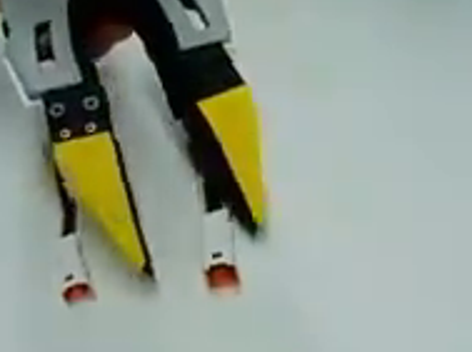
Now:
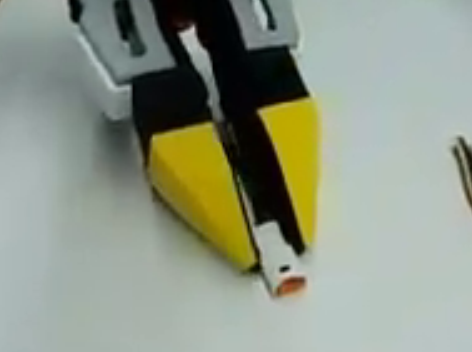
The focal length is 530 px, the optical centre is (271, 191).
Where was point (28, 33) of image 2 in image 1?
out of view
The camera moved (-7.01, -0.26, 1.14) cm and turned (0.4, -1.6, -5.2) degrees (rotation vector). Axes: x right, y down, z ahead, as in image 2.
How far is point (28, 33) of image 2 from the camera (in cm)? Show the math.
Match in image 1: out of view, so can't triangulate
Estimated depth ~ 32.4 cm
